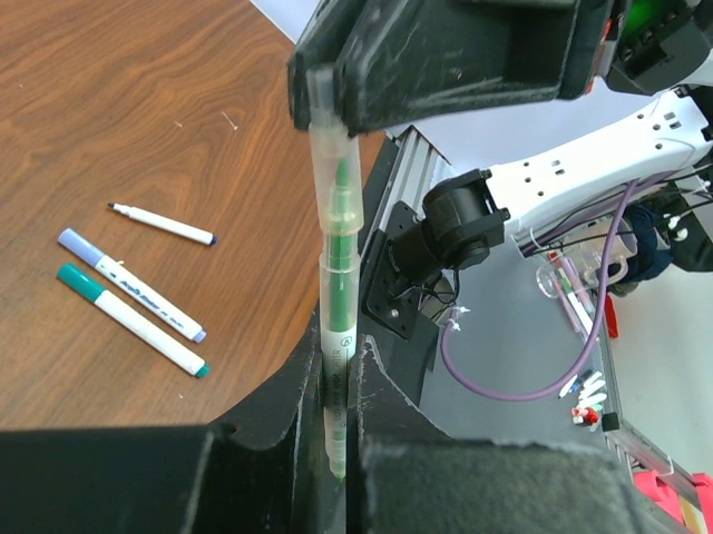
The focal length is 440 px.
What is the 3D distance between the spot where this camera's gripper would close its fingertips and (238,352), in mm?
234

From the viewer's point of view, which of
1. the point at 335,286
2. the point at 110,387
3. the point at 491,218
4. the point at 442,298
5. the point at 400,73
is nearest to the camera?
the point at 400,73

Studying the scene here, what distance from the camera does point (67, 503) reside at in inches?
1.16

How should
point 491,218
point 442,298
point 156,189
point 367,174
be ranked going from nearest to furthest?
point 156,189
point 491,218
point 442,298
point 367,174

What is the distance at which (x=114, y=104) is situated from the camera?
381 mm

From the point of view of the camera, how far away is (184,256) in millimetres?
363

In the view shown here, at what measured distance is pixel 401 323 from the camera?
48.7cm

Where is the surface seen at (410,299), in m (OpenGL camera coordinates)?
(0.055, -0.035, -0.514)

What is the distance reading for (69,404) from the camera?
268 mm

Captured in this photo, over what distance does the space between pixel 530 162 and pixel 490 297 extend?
0.898 ft

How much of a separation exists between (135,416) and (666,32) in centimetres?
37.5

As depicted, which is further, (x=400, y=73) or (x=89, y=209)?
(x=89, y=209)

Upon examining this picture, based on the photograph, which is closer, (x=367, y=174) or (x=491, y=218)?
(x=491, y=218)

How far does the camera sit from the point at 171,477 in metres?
0.036

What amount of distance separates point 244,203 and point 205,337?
0.148 meters

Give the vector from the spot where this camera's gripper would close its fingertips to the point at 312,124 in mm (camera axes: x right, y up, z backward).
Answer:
(-2, 54, 62)

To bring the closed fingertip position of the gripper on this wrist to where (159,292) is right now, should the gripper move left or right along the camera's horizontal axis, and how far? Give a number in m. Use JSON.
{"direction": "left", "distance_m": 0.151}

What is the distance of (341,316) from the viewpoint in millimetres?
111

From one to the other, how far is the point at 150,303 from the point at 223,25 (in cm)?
39.0

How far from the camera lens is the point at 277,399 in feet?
0.287

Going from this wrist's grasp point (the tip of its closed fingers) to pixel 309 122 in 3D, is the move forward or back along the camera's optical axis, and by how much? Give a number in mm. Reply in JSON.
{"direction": "back", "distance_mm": 62}

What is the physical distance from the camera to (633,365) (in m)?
2.323

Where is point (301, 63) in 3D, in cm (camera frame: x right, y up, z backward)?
(-1.2, 3.9, -8.1)

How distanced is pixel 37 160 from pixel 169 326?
15.6 centimetres

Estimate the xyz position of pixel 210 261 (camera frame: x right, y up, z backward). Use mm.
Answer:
(-133, 7, -377)

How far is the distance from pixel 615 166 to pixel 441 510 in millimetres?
451

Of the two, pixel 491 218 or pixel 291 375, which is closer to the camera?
pixel 291 375
